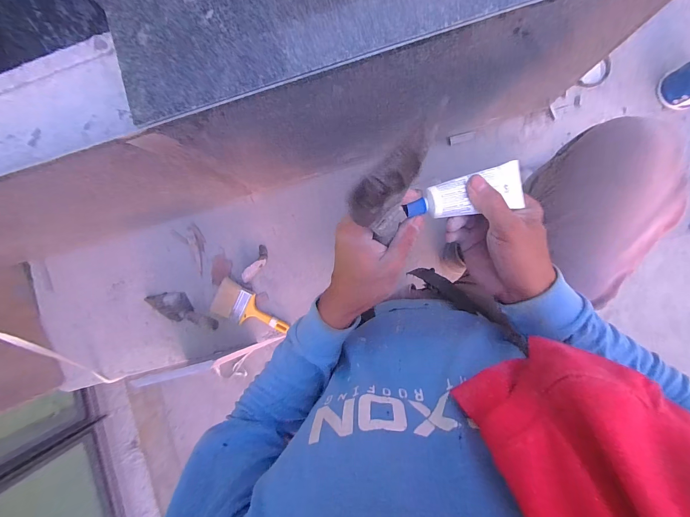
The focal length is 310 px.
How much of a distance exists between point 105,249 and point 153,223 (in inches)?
9.03

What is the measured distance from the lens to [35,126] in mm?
508

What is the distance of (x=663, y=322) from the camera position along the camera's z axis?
132.4 centimetres

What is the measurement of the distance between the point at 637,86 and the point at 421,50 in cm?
74.8

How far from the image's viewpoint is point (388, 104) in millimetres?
540

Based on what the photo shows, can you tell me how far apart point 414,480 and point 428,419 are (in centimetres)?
5.4

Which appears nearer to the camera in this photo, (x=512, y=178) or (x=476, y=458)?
(x=476, y=458)

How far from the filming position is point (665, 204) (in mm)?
337

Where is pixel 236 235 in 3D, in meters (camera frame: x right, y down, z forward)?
(-0.313, -0.067, 0.895)

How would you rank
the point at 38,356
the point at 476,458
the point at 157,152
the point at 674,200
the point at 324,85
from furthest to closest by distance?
the point at 38,356
the point at 157,152
the point at 324,85
the point at 674,200
the point at 476,458

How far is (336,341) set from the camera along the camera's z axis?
36.2 centimetres

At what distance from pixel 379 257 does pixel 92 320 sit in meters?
1.119

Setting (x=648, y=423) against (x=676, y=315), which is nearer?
(x=648, y=423)

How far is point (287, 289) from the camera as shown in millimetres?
898

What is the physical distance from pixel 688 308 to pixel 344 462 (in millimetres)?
1830

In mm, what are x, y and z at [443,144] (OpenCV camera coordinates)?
(257, -298, 808)

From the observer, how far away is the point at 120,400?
1.367 meters

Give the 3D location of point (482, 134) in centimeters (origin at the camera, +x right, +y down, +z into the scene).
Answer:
(35.5, -32.2, 80.3)

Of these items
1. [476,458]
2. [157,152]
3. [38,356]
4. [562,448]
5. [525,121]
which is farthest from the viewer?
[38,356]

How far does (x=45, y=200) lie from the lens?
2.915 ft

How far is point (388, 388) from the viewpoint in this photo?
0.279 m

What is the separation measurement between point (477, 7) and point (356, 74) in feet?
0.547

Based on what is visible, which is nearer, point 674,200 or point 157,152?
point 674,200
